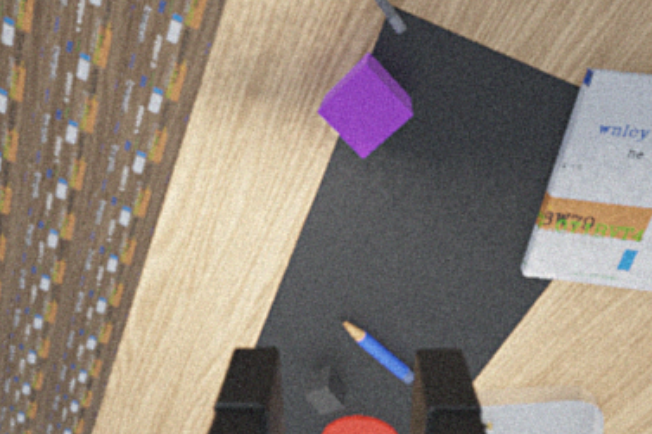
Question: Is the block at (326, 389) within a radius of 90 cm around the gripper fingertips? (Y/N)
Answer: Y

Question: Looking at this frame, how far are the fingertips from the marker at (379, 351)? No need to be exact.
Answer: 37 cm

Question: Give me the fingertip distance to the block at (365, 106). No need to be exact.
Answer: 24 cm

Question: How far apart are the fingertips and the book? No need to be exact.
Answer: 35 cm

